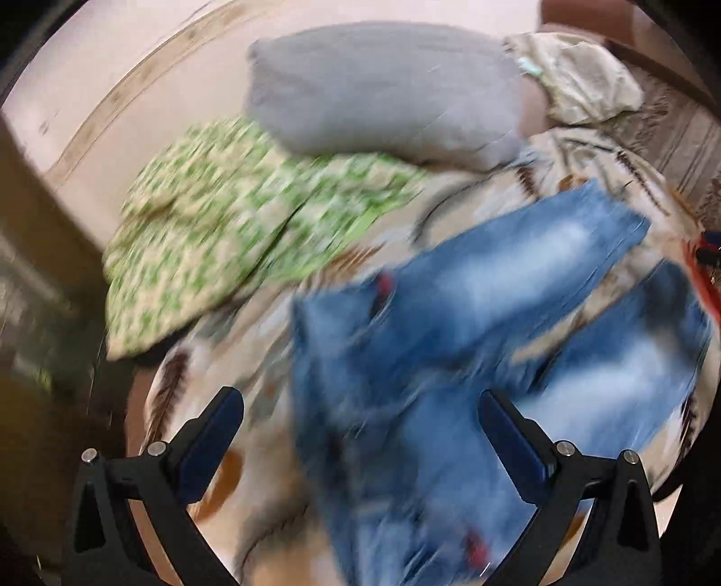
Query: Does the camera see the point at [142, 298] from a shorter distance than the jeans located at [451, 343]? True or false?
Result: False.
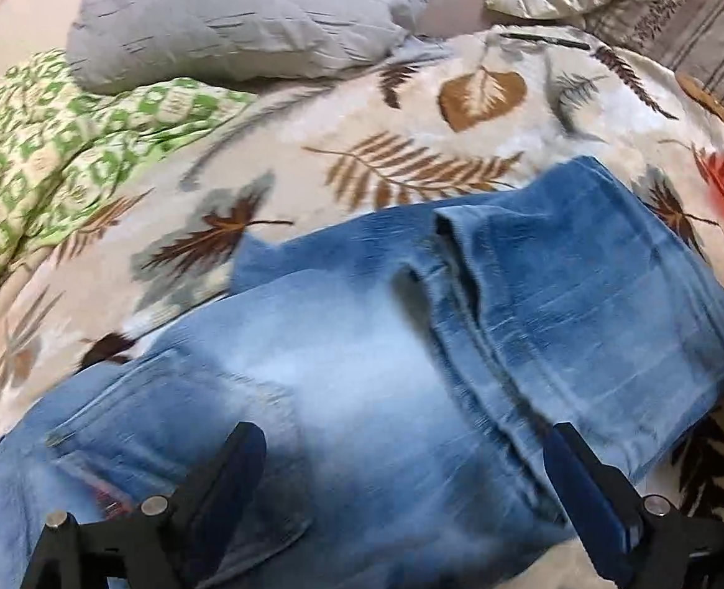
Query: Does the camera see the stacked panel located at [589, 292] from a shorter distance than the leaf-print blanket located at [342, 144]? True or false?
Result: True.
